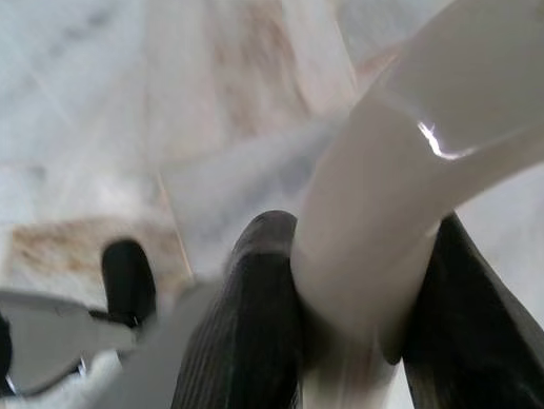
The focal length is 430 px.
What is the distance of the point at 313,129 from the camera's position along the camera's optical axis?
0.627 m

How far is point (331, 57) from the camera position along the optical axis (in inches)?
24.46

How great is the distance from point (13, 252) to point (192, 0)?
0.472 m

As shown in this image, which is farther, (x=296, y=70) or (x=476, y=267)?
(x=296, y=70)

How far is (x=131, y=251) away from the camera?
0.556 meters

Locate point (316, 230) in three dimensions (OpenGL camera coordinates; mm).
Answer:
(7, -4, -64)

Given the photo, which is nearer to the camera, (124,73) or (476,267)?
(476,267)

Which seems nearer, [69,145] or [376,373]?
[376,373]

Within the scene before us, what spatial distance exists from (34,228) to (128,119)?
0.727ft

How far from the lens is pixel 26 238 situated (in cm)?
65.8

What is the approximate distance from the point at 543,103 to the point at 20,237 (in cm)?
73.5

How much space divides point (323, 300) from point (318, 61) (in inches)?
23.89

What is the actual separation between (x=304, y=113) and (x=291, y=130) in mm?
31

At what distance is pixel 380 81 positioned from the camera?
0.073 metres

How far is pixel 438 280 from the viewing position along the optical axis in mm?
66

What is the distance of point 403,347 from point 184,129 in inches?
23.73

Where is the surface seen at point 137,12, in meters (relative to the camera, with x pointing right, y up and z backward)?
(-0.203, 0.289, -0.639)

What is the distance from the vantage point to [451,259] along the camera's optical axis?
0.068 m

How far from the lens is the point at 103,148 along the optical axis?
647mm

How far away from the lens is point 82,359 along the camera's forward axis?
430 millimetres

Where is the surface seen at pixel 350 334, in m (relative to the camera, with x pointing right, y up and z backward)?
(0.012, -0.020, -0.066)
